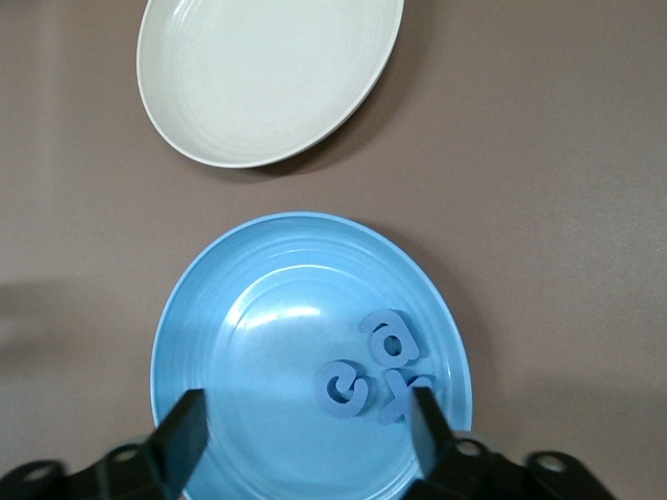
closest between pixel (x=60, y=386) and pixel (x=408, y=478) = pixel (x=408, y=478)
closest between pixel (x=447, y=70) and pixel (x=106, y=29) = pixel (x=447, y=70)
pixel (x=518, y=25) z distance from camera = 0.228m
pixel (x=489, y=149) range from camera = 0.227m
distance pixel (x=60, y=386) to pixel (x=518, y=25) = 0.436m
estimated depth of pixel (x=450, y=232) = 0.229m
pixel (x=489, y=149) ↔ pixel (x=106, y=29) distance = 0.369m
